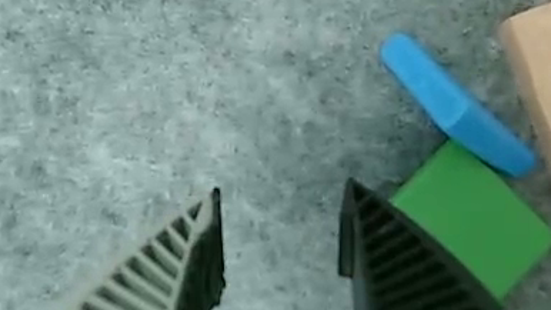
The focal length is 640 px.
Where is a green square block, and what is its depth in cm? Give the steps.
Position in the image: (453, 197)
Endpoints: (421, 167), (531, 267)
Apparent size = sqrt((531 - 421)**2 + (267 - 167)**2) = 149 px
Physical size ~ 3.6 cm
Depth = focal length * physical size / apparent size = 640 * 3.6 / 149 = 15.5 cm
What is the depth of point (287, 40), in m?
0.172
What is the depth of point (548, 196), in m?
0.170
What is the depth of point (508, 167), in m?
0.160
